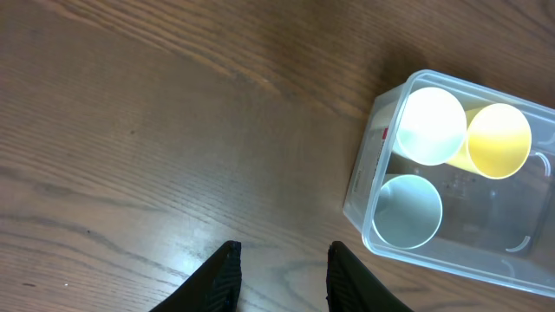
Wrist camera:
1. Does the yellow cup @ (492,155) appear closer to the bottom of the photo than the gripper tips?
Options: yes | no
no
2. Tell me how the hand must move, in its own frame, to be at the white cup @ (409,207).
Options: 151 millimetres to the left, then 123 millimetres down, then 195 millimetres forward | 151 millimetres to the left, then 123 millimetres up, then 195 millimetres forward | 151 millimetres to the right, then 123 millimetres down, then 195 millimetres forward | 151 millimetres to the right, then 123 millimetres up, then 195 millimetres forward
151 millimetres to the right, then 123 millimetres down, then 195 millimetres forward
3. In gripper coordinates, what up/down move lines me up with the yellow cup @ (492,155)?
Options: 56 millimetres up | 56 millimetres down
56 millimetres down
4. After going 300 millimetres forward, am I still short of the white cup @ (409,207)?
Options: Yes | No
No
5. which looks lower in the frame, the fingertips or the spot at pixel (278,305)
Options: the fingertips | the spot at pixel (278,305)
the spot at pixel (278,305)
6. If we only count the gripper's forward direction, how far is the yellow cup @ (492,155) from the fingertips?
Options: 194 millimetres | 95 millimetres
194 millimetres
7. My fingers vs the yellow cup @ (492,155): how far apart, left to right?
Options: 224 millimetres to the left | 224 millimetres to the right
224 millimetres to the right
